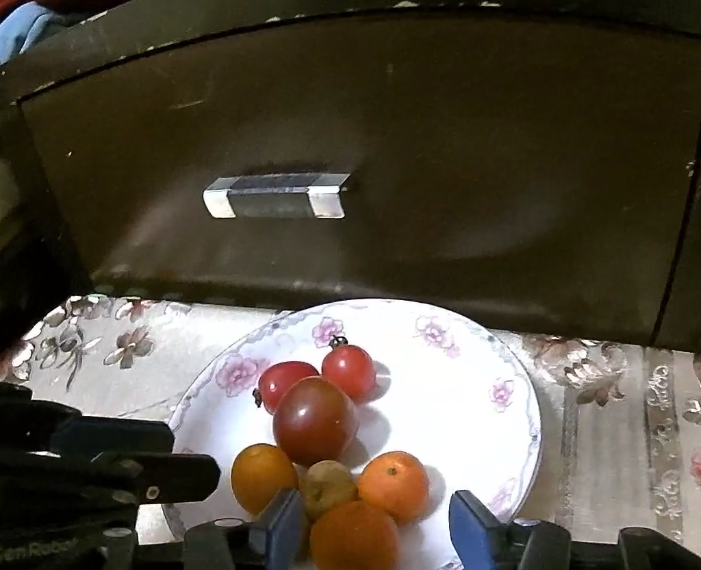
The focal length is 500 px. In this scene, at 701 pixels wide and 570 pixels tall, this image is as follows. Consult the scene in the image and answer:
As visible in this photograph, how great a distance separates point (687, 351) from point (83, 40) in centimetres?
42.4

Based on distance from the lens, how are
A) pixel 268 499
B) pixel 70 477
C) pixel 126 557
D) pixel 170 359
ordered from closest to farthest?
pixel 126 557
pixel 70 477
pixel 268 499
pixel 170 359

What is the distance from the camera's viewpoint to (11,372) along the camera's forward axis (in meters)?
0.353

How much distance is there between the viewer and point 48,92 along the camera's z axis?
311 mm

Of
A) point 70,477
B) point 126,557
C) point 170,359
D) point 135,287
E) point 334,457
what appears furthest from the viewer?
point 135,287

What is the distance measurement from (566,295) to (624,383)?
0.060 metres

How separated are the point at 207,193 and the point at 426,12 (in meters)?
0.164

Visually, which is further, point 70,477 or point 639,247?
point 639,247

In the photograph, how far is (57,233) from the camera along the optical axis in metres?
0.404

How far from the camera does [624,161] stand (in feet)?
0.713

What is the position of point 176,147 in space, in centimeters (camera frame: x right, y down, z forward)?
(-11.1, -9.2, 30.7)

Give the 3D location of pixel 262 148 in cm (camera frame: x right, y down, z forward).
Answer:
(-5.1, -8.1, 28.9)

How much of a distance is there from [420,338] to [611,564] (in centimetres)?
20.9

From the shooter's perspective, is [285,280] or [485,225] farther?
[285,280]

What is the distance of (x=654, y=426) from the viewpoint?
8.80 inches

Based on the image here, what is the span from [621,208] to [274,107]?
0.625 feet

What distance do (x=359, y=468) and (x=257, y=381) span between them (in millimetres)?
84

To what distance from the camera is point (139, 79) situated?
284 mm

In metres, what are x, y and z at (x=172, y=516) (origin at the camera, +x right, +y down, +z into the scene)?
(-0.080, 0.098, 0.196)

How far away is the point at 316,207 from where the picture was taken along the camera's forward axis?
0.914 feet

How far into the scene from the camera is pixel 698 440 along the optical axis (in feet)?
0.687

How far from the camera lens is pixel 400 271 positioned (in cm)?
30.6

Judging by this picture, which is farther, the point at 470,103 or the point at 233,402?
the point at 233,402
